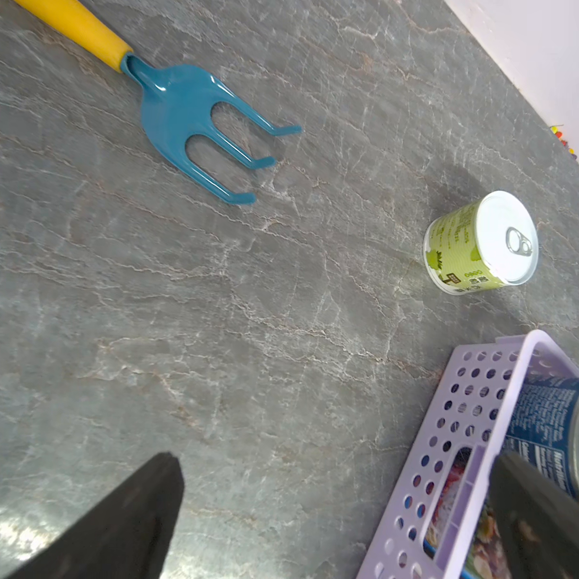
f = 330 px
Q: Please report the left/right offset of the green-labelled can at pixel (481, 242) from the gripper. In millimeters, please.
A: Right: 120 mm
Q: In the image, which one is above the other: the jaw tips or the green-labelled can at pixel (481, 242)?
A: The green-labelled can at pixel (481, 242)
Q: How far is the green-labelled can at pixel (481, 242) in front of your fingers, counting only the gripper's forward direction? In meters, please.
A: About 0.181 m
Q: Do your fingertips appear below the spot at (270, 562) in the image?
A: No
